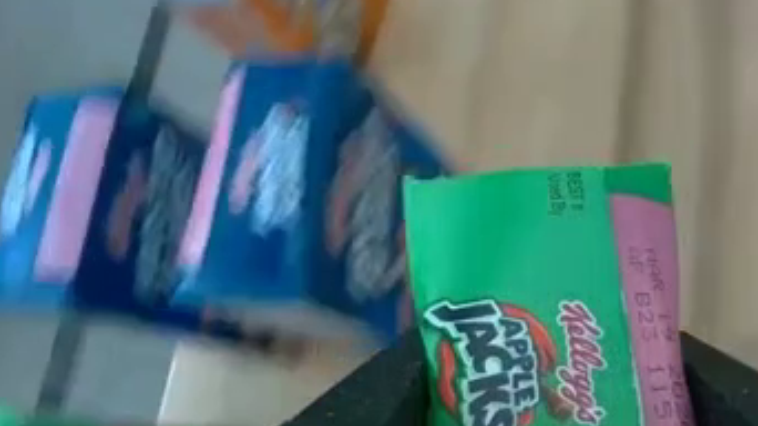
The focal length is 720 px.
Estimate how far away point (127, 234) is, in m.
0.22
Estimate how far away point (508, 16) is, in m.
0.33
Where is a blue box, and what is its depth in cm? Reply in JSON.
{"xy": [100, 191], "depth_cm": 21.3}
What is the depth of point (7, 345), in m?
1.59
